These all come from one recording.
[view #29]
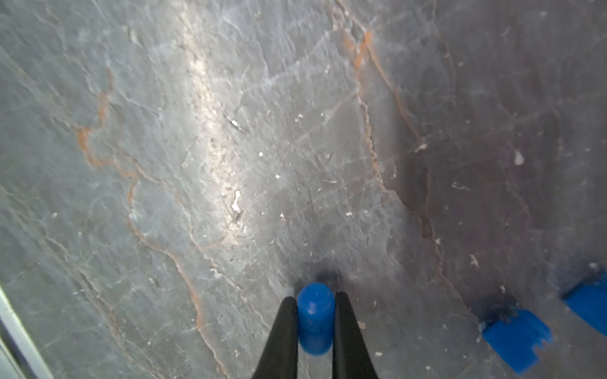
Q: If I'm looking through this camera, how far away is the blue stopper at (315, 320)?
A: 85 mm
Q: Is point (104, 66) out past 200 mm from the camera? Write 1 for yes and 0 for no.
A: 0
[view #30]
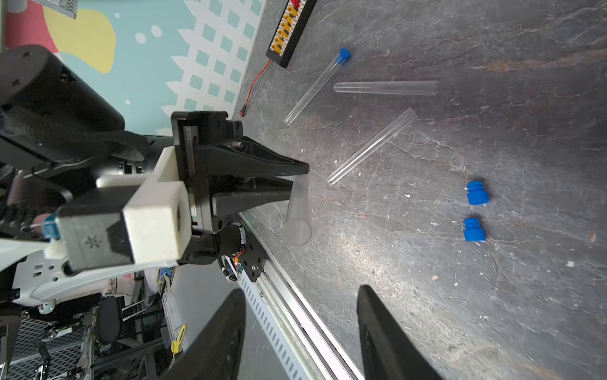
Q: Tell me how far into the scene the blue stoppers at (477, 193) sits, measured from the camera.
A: 208 mm
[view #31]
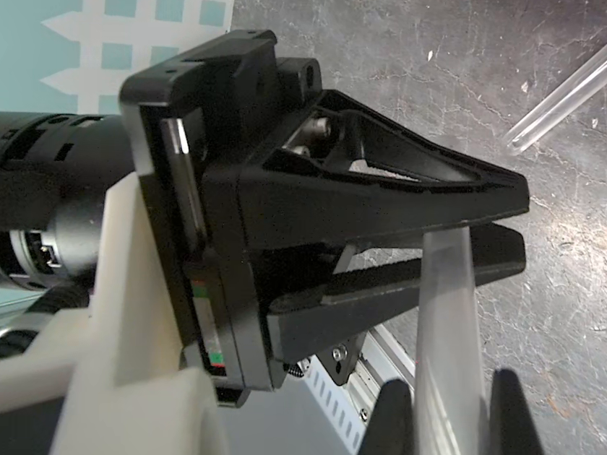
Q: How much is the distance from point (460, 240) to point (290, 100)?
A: 73 mm
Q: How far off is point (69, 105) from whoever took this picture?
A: 629 mm
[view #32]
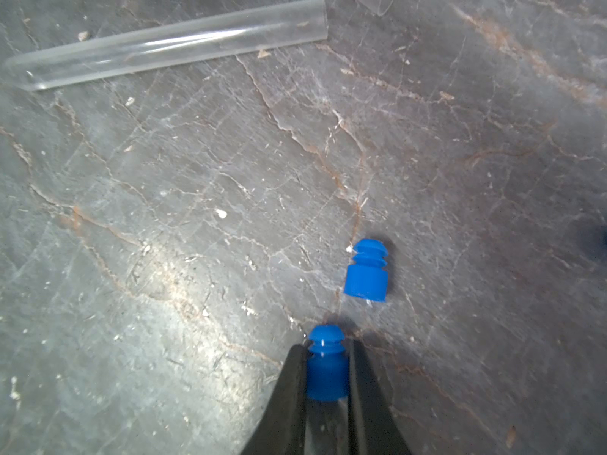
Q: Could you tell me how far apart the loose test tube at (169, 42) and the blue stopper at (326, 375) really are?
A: 159 mm
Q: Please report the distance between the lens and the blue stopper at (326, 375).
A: 88 mm
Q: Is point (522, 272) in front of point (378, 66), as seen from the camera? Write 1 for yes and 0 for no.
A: 1
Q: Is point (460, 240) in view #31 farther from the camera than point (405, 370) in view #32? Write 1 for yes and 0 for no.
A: 1
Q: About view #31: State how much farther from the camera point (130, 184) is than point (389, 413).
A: 56 mm
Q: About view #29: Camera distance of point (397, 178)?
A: 86 mm
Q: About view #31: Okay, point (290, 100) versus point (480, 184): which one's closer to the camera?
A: Point (480, 184)
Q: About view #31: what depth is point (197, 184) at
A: 142 mm
